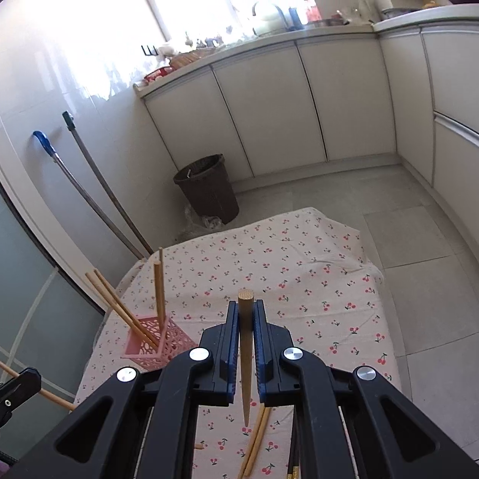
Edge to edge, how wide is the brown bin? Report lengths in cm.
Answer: 21.7 cm.
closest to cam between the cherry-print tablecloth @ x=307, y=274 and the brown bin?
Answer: The cherry-print tablecloth.
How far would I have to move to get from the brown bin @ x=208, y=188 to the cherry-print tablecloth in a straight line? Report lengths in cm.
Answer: 72.3 cm.
